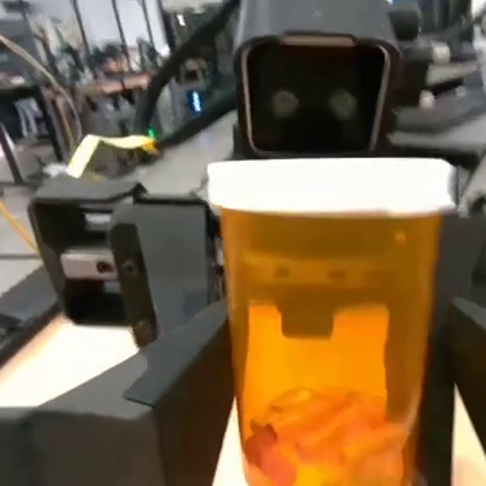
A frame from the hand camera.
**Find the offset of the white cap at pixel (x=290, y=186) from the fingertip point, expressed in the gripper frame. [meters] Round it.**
Left: 0.01 meters, up: 0.04 meters and back: 0.02 meters

